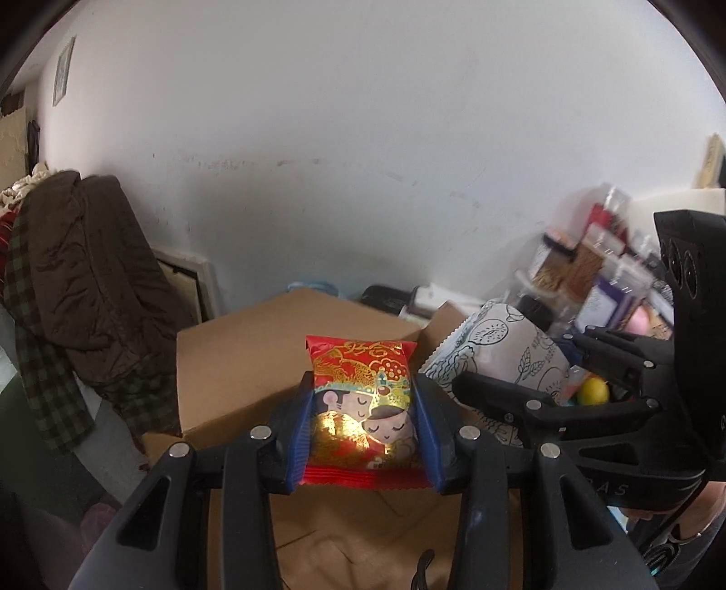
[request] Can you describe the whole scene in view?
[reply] A black gripper holds a shiny red and gold packet with cartoon faces over an open cardboard box. To the right are a white patterned packet, several clear containers and part of another black robotic device. On the left, a dark brown garment and a checked cloth hang near a pale wall.
[request] Is pixel 224,386 nearer the camera than the open cardboard box located at 236,363, or is it the reverse?
[reply] Pixel 224,386, by the look of it.
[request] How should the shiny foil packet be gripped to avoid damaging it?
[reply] Gently, without crushing or tearing it
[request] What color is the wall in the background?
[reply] White, with some scuff marks
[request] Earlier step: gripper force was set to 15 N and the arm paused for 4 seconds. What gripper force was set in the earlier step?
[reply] The gripper force was set to 15 N.
[request] Please estimate how far pixel 165,187 lies from the open cardboard box located at 236,363.
[reply] Estimated: 627 mm.
